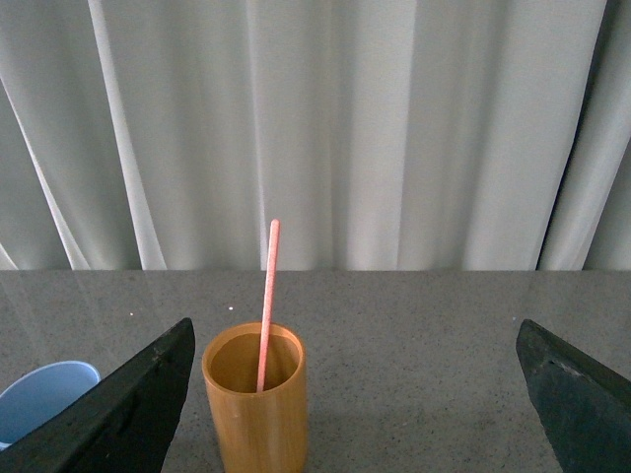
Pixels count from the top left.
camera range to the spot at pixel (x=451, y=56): 19 in
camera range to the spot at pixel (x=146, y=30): 18 in
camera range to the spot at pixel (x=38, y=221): 25 in
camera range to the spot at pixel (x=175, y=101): 21 in
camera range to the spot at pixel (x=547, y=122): 20 in
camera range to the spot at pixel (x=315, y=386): 17 in
